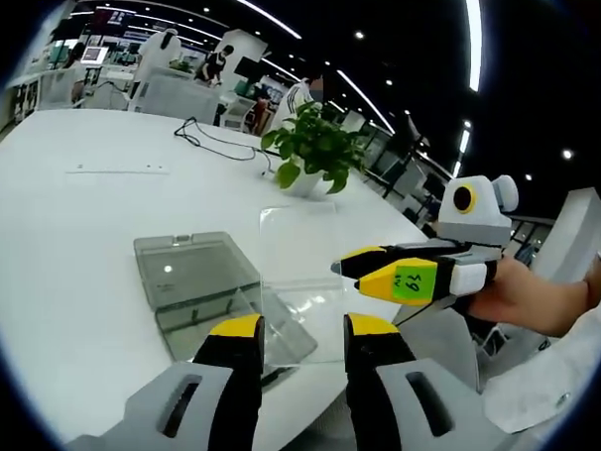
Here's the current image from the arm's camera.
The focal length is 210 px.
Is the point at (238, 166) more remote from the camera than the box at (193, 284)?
Yep.
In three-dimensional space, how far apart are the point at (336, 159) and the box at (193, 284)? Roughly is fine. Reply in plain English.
Just about 0.54 m.
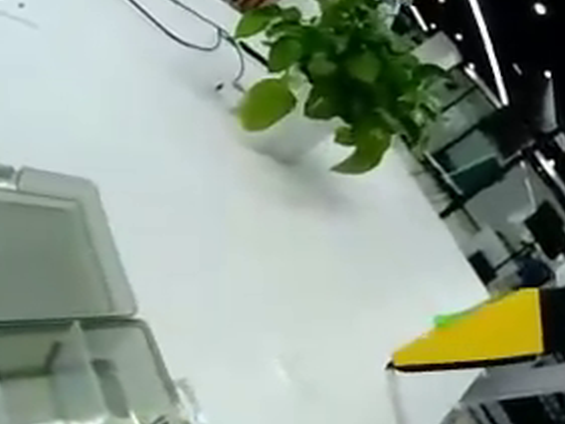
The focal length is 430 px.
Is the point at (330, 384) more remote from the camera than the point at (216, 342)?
Yep.
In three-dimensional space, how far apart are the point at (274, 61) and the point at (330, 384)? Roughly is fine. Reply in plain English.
Just about 0.45 m.
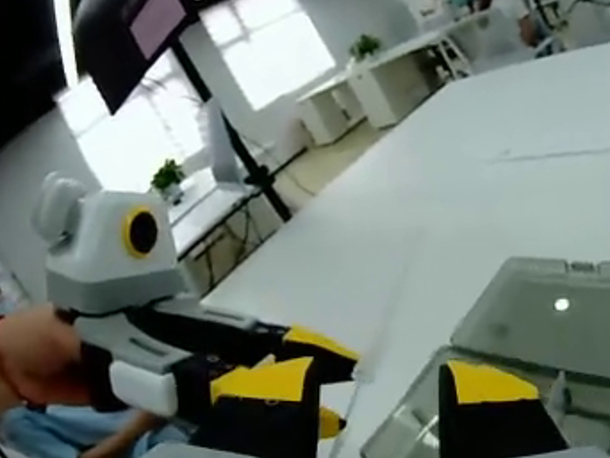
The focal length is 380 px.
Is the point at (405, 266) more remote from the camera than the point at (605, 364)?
Yep.
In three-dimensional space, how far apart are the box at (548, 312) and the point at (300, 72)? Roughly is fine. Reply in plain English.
Just about 5.64 m.
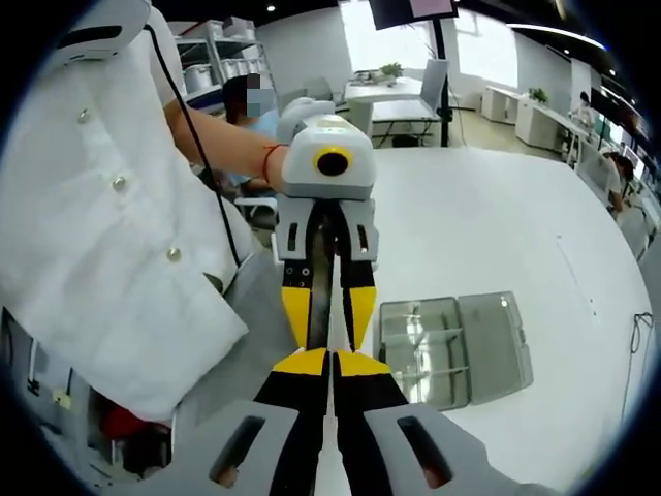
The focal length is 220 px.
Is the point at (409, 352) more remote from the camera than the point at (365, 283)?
Yep.
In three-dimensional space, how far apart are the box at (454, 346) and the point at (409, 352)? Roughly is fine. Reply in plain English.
Just about 0.07 m.
